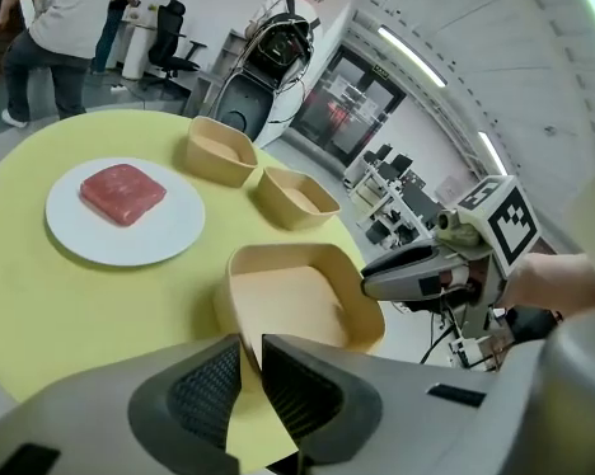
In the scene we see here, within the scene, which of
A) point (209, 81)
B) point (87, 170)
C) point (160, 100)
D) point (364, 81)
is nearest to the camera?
point (87, 170)

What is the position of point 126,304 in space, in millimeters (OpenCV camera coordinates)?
(-129, 53, 106)

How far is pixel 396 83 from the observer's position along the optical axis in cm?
349.9

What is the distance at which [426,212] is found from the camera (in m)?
1.93

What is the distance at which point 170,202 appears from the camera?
0.18 m

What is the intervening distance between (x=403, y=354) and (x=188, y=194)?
7.200 feet

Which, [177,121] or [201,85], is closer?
[177,121]

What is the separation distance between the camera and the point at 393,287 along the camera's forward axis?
0.553 ft

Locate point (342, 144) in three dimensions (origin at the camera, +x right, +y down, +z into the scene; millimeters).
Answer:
(1164, -2272, 4501)

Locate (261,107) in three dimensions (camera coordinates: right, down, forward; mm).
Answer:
(-189, -795, 1018)

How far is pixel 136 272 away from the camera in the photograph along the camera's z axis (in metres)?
0.12

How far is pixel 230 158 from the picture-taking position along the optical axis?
13.94 inches

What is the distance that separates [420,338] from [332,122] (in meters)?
4.51

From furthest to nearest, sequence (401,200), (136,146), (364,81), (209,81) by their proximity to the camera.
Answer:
(364,81) > (401,200) > (209,81) > (136,146)

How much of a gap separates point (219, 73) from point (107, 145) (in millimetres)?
2449

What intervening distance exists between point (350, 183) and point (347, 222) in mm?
2247

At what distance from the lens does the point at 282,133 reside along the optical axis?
4.26m

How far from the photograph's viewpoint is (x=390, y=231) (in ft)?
10.00

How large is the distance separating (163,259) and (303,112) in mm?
4984

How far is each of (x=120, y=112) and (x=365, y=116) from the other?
5.05 metres

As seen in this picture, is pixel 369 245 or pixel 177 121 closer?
pixel 177 121

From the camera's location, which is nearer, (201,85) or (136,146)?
(136,146)

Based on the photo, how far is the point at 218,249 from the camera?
201 mm
